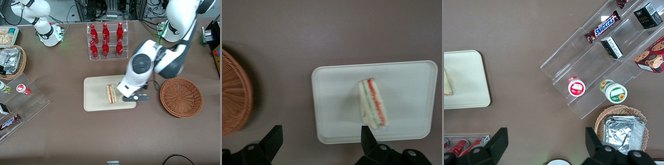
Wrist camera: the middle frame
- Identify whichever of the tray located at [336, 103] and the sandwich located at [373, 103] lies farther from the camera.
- the tray
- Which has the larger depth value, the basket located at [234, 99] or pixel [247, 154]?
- the basket located at [234, 99]
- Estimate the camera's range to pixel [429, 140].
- ~45.9 cm
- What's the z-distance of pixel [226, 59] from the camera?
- ~34.4 cm
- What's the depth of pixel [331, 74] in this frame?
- ~40.7 cm
